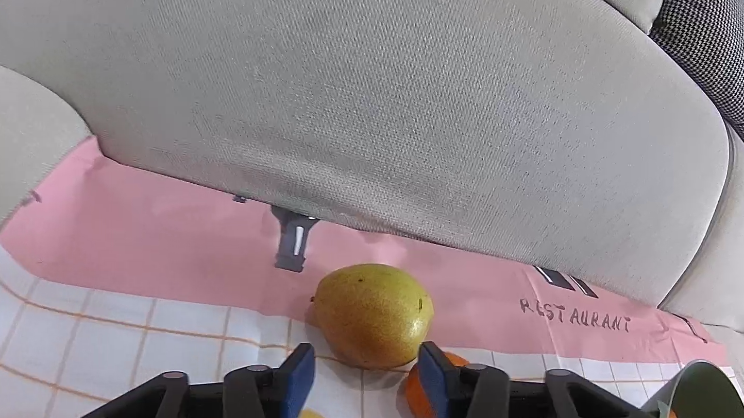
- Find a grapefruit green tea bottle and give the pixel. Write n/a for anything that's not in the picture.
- n/a
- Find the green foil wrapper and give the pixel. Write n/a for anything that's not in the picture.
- n/a
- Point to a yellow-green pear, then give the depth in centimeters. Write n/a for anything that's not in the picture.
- [373, 315], 20 centimeters
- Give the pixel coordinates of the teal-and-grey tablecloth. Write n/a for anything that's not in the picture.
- n/a
